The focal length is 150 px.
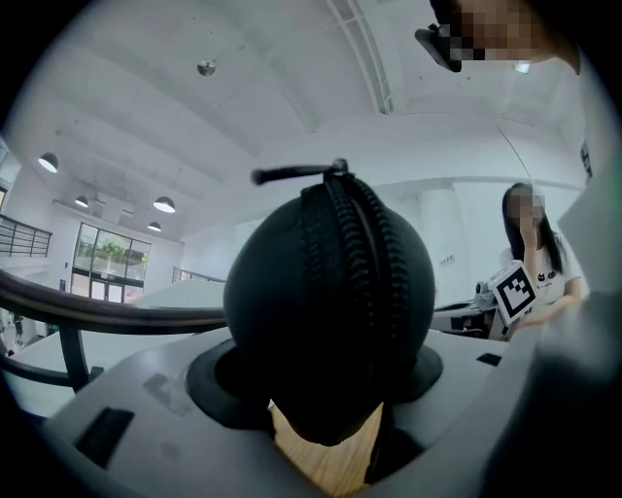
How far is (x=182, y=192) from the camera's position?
321.0cm

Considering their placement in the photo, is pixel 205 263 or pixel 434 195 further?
pixel 205 263

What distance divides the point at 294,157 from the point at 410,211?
2.582m

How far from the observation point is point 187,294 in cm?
136.5

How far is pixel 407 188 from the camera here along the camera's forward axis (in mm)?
1280

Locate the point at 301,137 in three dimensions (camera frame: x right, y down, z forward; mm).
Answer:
(-210, -1880, 2149)

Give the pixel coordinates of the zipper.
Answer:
(355, 254)

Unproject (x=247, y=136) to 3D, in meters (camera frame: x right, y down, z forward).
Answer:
(-1.269, -2.125, 2.260)

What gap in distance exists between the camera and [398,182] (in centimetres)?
123.4

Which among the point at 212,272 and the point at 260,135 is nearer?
the point at 260,135

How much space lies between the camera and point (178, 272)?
162.20 inches

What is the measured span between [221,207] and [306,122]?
8.275 ft

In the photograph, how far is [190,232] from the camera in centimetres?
384.4

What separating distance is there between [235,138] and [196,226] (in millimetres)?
2799

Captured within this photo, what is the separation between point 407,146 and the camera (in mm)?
1253

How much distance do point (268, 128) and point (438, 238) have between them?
3.276 m

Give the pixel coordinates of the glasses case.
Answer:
(330, 322)

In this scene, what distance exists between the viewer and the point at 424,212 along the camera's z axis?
2.446m

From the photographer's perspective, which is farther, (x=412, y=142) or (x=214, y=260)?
(x=214, y=260)
